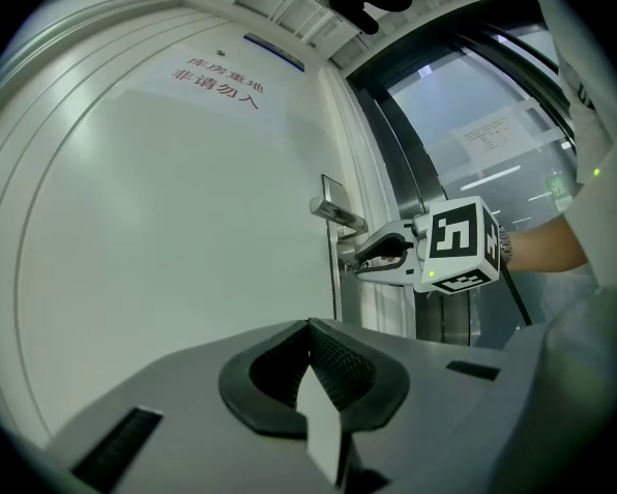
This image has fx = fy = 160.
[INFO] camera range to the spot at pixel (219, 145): 18.2 cm
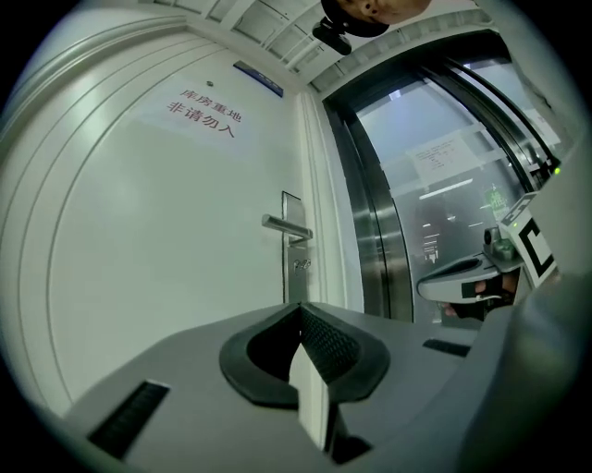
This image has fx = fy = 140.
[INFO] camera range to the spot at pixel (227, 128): 28.6 cm
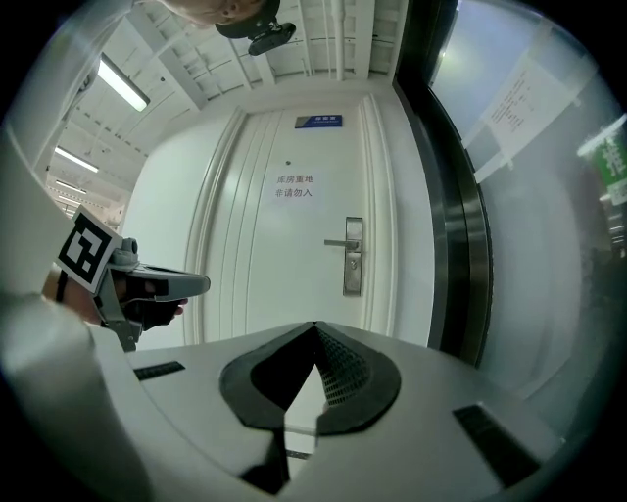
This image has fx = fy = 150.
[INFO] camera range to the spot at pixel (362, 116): 68.3 cm
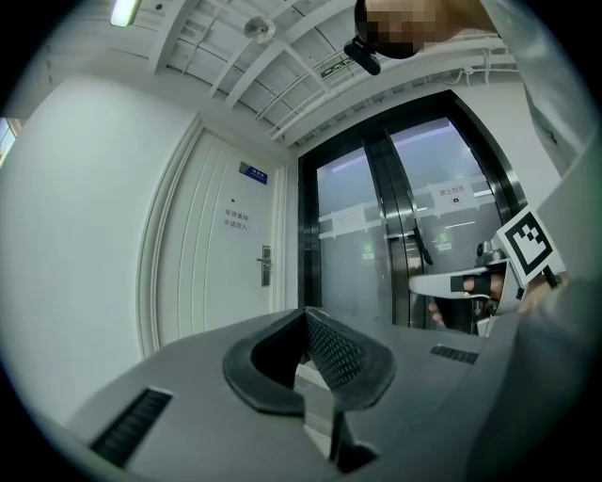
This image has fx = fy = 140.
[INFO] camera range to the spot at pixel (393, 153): 99.6 cm
